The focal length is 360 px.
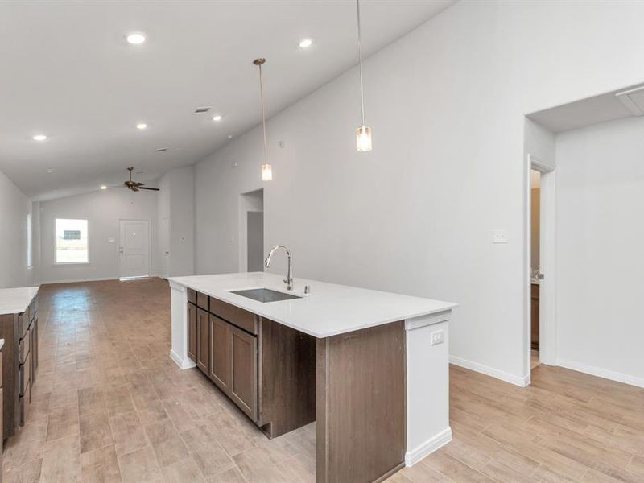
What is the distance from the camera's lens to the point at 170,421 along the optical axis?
2538mm

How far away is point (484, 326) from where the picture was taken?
3406 millimetres

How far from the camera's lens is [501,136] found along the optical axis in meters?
3.24

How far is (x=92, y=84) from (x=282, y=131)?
3.12 m

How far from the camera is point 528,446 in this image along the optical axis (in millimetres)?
2215

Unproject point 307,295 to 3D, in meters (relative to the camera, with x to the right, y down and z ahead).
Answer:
(-0.11, 0.41, 2.72)

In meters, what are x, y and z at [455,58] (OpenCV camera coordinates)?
(1.30, -1.79, 3.56)

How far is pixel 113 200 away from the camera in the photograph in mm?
11395

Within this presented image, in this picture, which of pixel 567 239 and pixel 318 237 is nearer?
pixel 567 239

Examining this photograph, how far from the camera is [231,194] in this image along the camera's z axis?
794cm

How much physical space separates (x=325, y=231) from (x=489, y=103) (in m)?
2.68

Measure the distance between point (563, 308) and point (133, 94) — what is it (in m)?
4.96

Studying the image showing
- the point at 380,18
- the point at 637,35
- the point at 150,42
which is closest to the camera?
the point at 637,35

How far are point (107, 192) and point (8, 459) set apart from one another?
427 inches

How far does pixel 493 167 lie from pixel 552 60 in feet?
2.97

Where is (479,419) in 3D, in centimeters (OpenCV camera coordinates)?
(110, 124, 255)

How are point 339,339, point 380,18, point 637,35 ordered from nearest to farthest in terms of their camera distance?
1. point 339,339
2. point 637,35
3. point 380,18

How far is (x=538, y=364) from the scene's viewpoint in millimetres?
3601

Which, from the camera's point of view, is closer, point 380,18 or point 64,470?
point 64,470

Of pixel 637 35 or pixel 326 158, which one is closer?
pixel 637 35

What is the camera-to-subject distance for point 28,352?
8.39 feet

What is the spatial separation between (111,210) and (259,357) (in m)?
11.2

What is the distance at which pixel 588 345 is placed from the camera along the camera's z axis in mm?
3361
